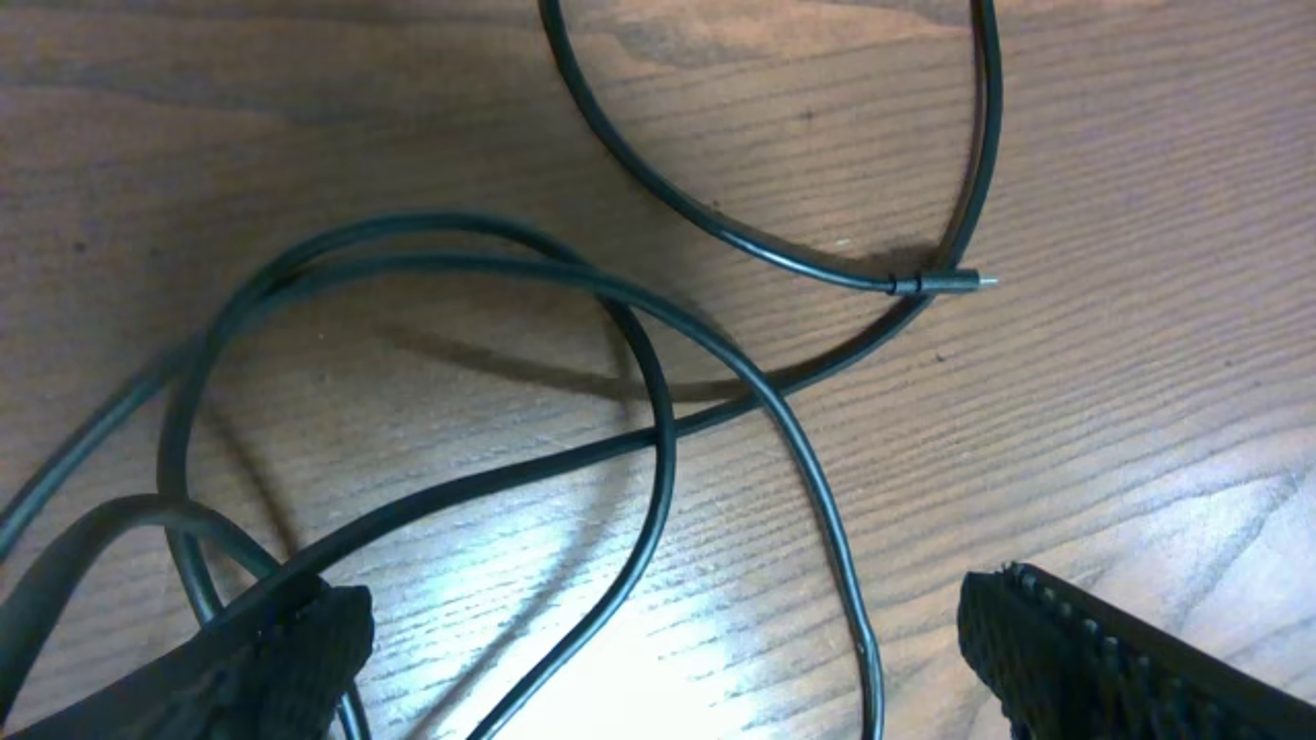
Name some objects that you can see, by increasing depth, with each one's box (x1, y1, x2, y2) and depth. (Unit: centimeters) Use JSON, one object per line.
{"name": "black cable", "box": [0, 495, 271, 726], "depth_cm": 12.8}
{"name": "black cable", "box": [0, 0, 1001, 736], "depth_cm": 14.1}
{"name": "black cable", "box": [158, 214, 677, 697], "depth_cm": 14.1}

